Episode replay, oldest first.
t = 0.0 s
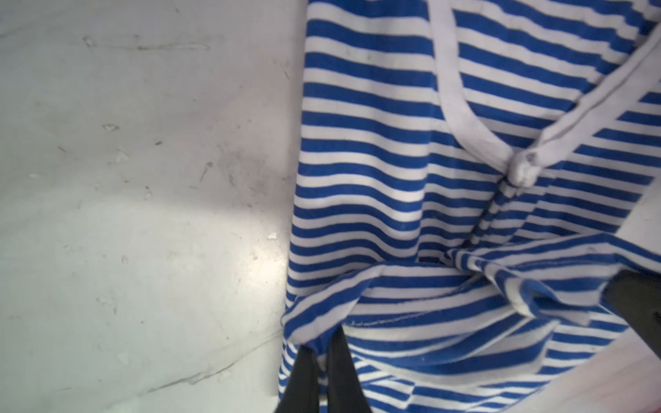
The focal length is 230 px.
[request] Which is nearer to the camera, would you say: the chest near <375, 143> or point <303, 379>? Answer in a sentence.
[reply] It's point <303, 379>.
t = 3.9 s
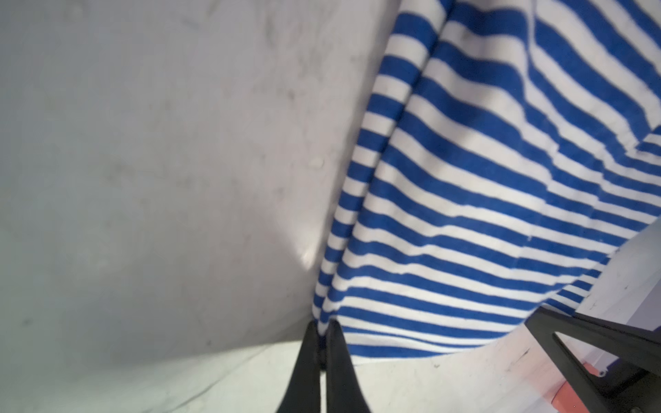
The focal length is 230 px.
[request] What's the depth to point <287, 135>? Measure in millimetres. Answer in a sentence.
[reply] It's 64 millimetres away.
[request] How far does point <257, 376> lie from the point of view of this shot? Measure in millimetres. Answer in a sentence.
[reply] It's 95 millimetres away.
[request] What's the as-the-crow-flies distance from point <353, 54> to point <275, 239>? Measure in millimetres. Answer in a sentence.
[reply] It comes to 55 millimetres.
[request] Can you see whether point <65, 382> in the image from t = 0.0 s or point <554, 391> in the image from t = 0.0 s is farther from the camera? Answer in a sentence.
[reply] I think point <554, 391> in the image from t = 0.0 s.
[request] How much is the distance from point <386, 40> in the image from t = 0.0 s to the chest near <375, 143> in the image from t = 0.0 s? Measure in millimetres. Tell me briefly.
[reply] Looks like 35 millimetres.
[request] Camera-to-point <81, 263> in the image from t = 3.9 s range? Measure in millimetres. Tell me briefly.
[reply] Depth: 56 millimetres.
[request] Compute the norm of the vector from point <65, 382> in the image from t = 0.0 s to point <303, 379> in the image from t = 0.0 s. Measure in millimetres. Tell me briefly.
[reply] About 156 millimetres, straight-line.
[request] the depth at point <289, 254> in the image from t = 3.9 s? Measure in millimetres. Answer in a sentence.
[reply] That's 79 millimetres.
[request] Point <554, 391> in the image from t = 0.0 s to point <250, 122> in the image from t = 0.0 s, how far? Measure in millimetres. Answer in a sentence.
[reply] They're about 370 millimetres apart.
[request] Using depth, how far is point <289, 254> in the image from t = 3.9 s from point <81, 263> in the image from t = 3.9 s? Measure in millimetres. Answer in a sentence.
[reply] I get 52 millimetres.
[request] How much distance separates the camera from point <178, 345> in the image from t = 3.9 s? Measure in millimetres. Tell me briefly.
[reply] 75 millimetres from the camera.
